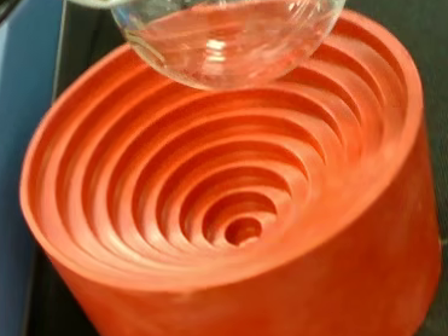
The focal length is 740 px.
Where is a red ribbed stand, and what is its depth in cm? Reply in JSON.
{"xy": [248, 189], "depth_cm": 19.7}
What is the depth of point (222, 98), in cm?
19.6
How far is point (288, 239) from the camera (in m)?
0.15
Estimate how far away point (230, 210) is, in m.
0.20
